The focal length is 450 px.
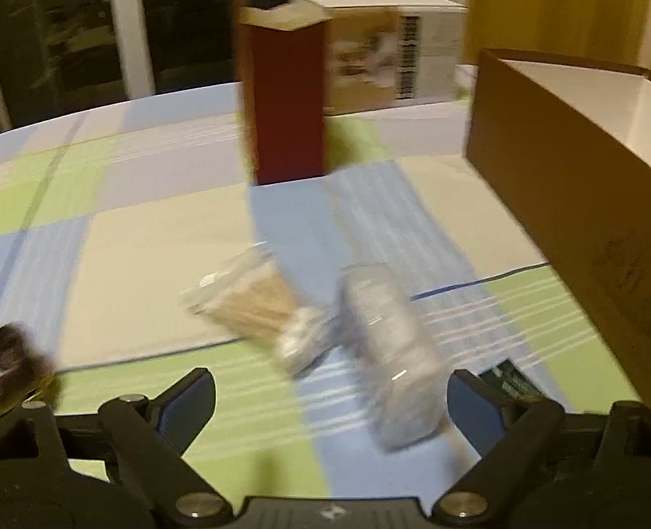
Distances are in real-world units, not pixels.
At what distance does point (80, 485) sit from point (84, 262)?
0.303 metres

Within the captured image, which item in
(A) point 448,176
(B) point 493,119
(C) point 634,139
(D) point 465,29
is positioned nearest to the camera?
(B) point 493,119

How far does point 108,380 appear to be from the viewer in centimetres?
24.1

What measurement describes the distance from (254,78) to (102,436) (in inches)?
12.06

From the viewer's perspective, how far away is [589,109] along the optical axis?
0.420 m

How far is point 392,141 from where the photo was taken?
461mm

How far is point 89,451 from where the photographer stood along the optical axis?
0.080m

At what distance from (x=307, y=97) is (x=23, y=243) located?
28.1 centimetres

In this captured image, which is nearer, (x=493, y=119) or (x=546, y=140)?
(x=546, y=140)

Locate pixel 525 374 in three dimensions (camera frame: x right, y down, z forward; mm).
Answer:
(118, 65, 242)

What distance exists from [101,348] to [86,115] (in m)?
0.431

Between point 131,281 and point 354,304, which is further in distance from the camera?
point 131,281

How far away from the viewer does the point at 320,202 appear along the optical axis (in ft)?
1.231

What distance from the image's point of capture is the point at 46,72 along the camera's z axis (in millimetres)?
1397

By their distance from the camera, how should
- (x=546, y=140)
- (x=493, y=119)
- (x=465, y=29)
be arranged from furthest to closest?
(x=465, y=29) → (x=493, y=119) → (x=546, y=140)

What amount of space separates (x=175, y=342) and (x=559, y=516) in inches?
9.83

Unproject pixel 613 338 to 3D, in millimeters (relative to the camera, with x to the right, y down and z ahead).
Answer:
(187, 48, 247)

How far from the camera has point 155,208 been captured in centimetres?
37.3

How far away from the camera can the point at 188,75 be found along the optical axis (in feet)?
5.215

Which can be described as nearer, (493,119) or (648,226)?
(648,226)

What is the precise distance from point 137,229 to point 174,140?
0.530 feet

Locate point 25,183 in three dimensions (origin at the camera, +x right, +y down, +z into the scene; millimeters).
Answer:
(-332, -89, 412)

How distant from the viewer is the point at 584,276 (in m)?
0.273
